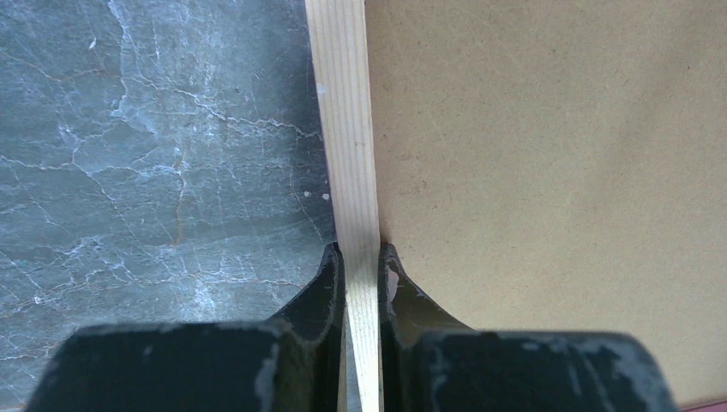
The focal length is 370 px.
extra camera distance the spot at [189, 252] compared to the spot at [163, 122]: 27 mm.
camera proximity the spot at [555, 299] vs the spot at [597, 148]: The spot at [597, 148].
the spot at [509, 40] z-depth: 125 mm.
